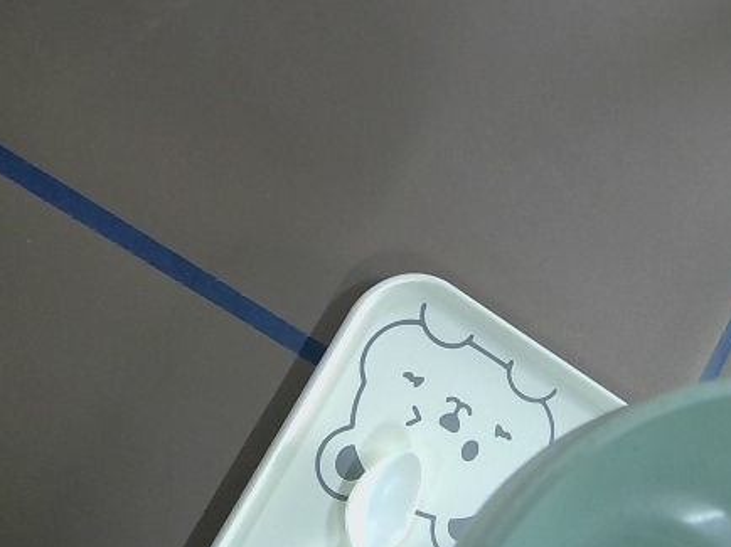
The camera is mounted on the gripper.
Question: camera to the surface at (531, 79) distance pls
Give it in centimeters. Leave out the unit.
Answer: 39.0

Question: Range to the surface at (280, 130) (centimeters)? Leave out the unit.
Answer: 34.9

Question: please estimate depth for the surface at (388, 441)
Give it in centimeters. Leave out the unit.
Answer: 36.4

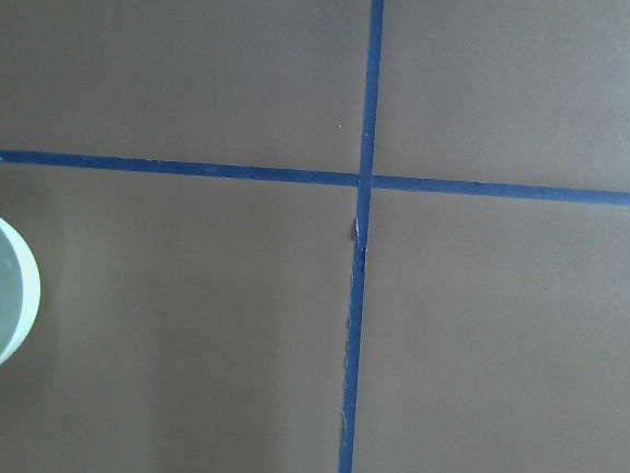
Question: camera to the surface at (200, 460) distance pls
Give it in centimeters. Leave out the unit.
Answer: 38.6

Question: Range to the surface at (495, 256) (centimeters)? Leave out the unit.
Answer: 38.7

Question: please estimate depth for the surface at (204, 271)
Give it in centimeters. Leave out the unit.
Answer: 39.3

